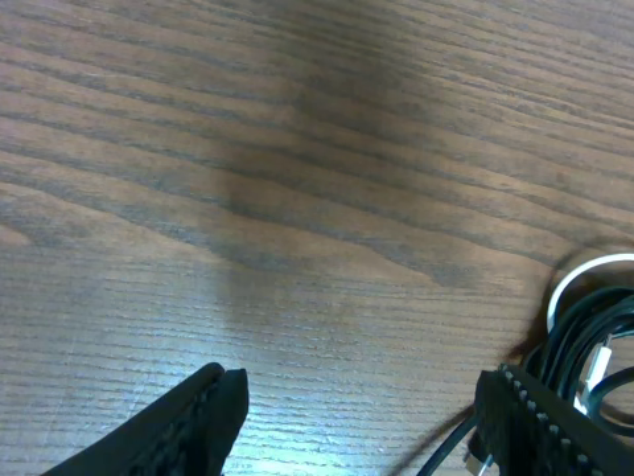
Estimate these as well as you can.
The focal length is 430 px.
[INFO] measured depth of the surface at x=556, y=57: 197 mm.
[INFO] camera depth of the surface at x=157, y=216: 176 mm.
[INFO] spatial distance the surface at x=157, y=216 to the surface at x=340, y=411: 109 mm.
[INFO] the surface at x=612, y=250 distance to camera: 197 mm.
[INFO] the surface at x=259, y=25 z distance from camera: 184 mm.
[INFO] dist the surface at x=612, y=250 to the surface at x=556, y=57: 99 mm.
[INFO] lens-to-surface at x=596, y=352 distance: 175 mm.
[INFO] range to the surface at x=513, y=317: 190 mm.
